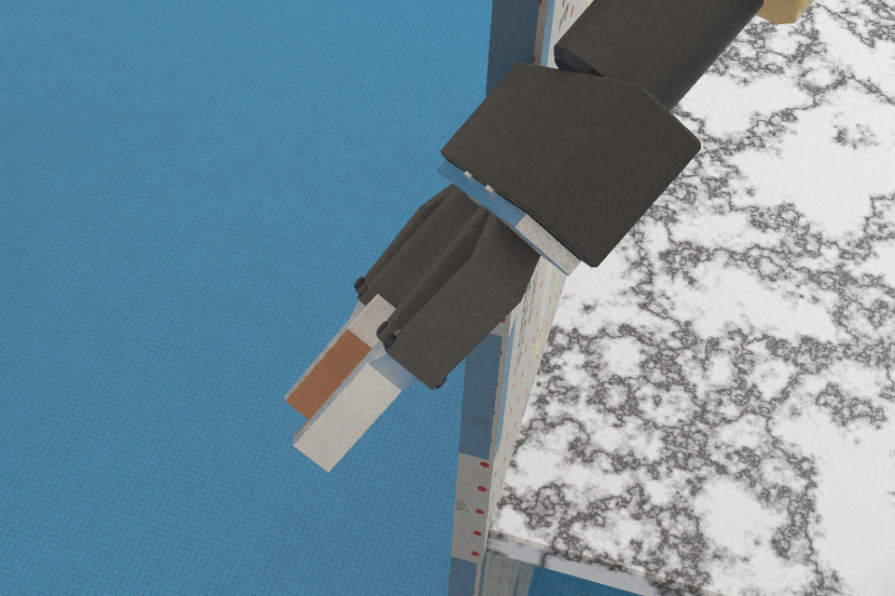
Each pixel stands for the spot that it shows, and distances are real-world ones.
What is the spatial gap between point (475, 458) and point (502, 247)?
1.138 ft

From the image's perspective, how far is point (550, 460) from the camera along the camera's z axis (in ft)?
2.663

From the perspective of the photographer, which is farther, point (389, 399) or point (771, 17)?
point (771, 17)

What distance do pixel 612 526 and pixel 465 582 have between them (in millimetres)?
106

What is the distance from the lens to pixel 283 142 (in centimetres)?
222.8

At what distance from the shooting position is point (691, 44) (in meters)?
0.388

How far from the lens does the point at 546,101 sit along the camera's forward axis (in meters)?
0.397

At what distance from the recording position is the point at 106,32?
7.858 ft

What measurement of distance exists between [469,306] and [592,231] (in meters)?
0.044

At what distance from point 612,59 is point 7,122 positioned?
2040 millimetres

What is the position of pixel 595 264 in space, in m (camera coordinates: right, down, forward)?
(0.040, -0.009, 0.345)

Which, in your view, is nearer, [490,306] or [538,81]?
[490,306]

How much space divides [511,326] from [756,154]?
1.494ft

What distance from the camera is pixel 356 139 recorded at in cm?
223.9

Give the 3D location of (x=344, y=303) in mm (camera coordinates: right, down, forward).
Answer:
(-163, 8, 2010)

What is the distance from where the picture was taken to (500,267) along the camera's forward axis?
0.363m

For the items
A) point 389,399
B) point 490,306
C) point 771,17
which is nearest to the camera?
point 490,306

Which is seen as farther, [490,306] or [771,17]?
[771,17]

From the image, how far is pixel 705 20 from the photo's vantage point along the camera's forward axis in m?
0.387

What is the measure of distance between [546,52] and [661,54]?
0.332 ft

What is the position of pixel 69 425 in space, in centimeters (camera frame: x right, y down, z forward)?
(-55.2, 18.6, 185.4)

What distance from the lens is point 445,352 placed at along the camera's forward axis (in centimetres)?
36.8

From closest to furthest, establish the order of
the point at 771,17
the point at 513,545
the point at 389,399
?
the point at 389,399
the point at 771,17
the point at 513,545
